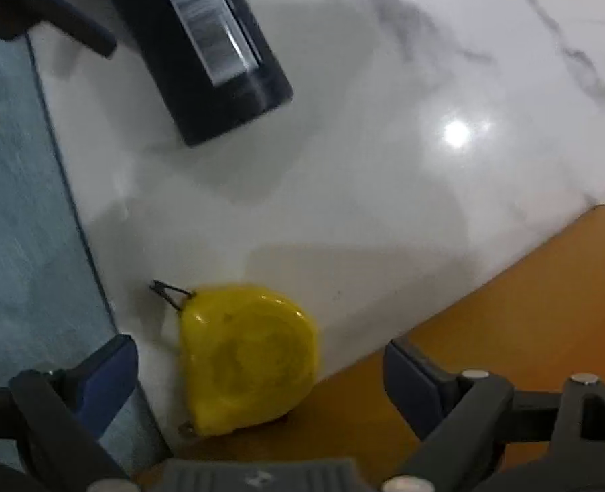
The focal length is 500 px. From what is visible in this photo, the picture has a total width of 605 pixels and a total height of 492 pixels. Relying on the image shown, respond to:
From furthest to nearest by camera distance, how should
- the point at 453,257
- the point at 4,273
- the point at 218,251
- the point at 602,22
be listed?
the point at 602,22
the point at 453,257
the point at 218,251
the point at 4,273

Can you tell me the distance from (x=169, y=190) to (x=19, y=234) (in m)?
0.053

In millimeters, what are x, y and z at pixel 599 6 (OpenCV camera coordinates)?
(188, -145, 247)

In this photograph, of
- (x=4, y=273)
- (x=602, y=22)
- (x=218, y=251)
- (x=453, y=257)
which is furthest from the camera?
(x=602, y=22)

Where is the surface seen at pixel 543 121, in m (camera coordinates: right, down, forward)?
(0.123, -0.062, 0.230)

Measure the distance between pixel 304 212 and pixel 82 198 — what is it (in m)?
0.079

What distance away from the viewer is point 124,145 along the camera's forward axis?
6.21 inches

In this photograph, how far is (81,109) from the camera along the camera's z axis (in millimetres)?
151

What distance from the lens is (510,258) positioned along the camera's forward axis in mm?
228

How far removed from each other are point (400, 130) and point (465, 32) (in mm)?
62

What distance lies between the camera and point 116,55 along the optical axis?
15.3 centimetres

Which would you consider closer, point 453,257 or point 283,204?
point 283,204

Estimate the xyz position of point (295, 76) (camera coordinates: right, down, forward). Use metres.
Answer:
(-0.002, -0.062, 0.178)

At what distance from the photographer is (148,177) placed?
0.162 m

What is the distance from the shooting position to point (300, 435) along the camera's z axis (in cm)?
16.0

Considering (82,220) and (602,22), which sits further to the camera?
(602,22)

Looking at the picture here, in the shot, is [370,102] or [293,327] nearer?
[293,327]

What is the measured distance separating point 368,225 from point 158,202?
3.17 inches

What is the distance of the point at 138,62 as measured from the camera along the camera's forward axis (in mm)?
156

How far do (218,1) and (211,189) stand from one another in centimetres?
6.4

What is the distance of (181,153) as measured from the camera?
165 millimetres

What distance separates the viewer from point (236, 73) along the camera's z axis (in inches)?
5.58

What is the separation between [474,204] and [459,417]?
15.3cm
